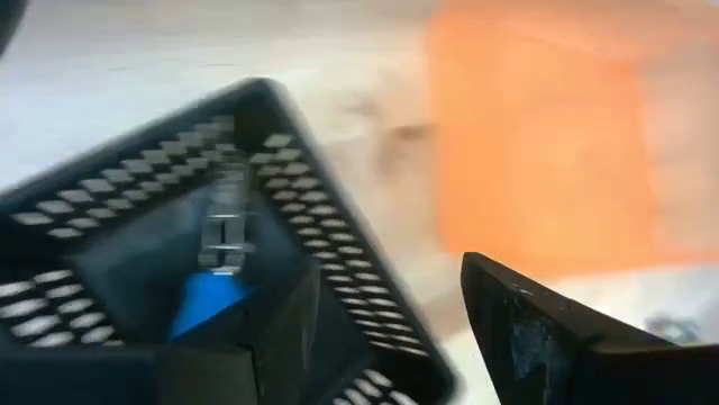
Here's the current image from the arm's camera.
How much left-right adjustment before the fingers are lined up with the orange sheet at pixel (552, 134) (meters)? Right by 0.135 m
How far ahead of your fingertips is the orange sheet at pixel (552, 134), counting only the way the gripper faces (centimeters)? 18.4 cm
